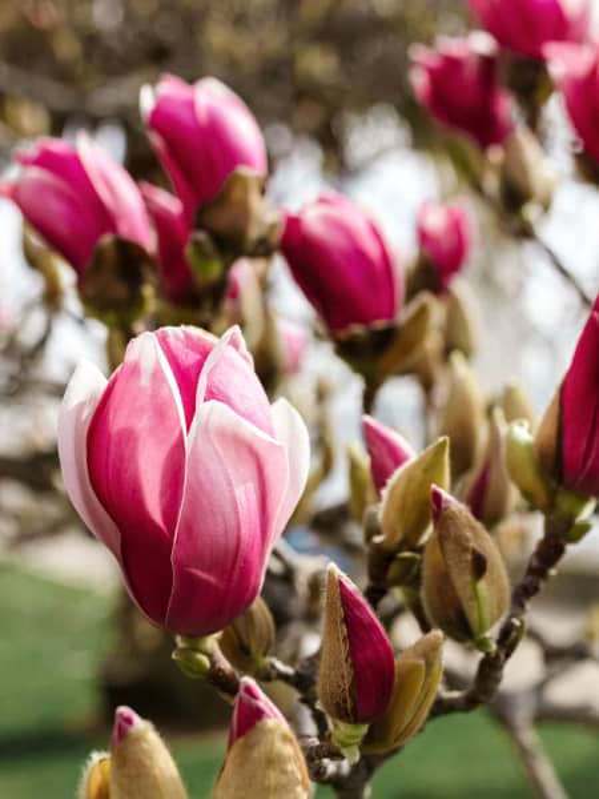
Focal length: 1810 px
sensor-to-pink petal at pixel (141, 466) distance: 412 millimeters.
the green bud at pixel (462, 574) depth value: 459 millimeters.
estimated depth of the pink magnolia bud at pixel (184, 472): 414 millimeters.
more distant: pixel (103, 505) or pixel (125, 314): Pixel (125, 314).
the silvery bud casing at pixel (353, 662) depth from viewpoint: 428 millimeters.
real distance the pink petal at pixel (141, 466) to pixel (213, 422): 23 millimeters.
